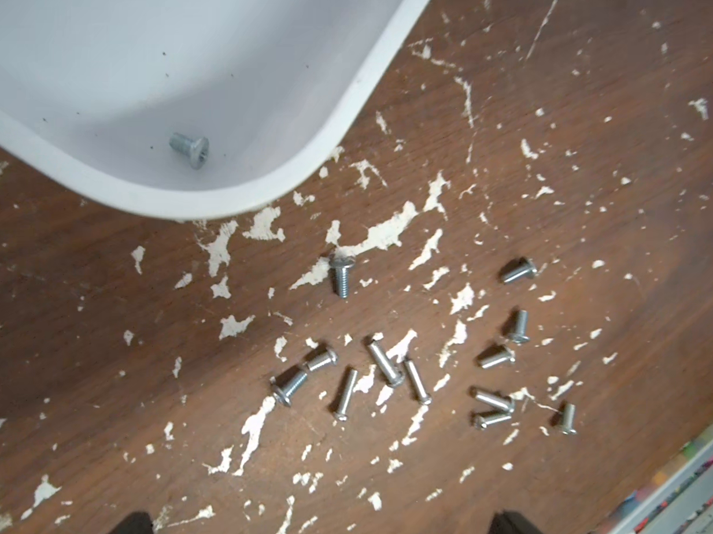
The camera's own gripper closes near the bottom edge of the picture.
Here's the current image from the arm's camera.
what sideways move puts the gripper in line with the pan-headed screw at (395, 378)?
3.6 centimeters right
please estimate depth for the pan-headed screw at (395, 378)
17.8 centimeters
